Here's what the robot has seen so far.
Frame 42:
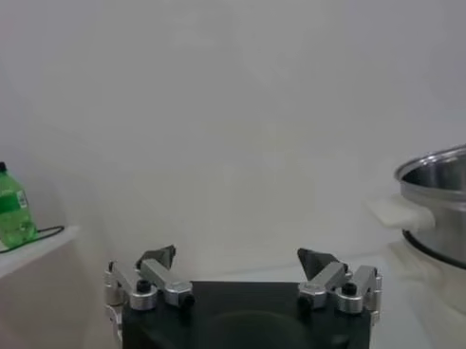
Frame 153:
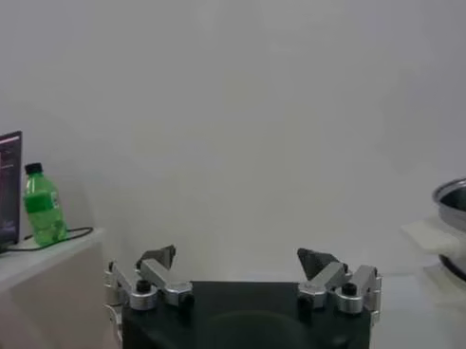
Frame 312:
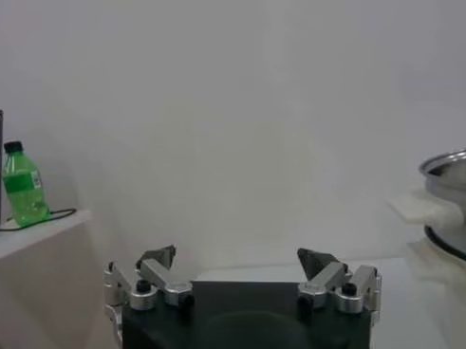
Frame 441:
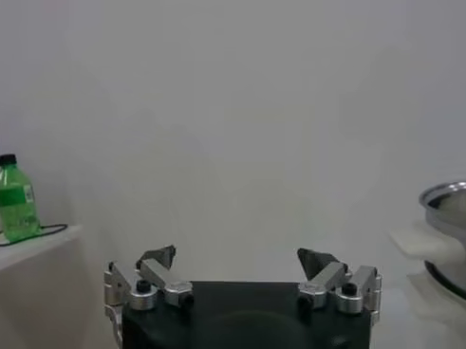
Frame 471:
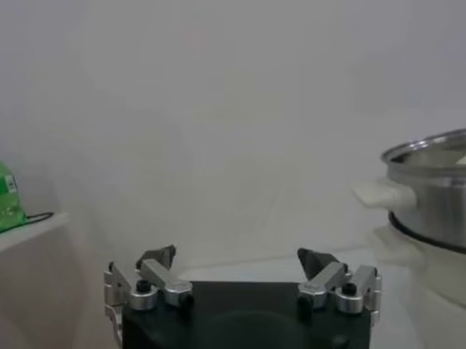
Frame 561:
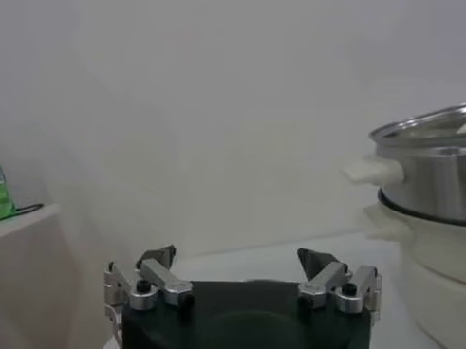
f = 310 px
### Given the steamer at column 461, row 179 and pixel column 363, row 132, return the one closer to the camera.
The steamer at column 461, row 179.

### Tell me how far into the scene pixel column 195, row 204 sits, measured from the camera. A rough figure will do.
72cm.

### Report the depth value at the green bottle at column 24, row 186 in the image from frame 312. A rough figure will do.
59cm.

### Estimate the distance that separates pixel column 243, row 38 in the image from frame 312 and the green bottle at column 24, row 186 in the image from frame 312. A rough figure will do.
52cm.

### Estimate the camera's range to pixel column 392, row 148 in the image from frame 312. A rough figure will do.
60cm.

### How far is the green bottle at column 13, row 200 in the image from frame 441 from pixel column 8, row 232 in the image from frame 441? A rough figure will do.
6cm.

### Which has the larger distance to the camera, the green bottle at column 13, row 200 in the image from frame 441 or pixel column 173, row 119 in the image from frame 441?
Pixel column 173, row 119 in the image from frame 441.

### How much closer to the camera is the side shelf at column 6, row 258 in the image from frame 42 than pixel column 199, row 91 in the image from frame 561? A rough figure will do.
14cm.

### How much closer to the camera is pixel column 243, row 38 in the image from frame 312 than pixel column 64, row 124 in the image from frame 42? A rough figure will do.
13cm.

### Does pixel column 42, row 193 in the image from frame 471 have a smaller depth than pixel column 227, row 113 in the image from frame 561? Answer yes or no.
No.

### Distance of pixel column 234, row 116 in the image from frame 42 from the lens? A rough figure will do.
67cm.

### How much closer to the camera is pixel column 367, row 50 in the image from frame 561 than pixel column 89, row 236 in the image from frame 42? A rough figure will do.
24cm.

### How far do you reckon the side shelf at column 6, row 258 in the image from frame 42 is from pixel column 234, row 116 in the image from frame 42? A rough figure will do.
50cm.

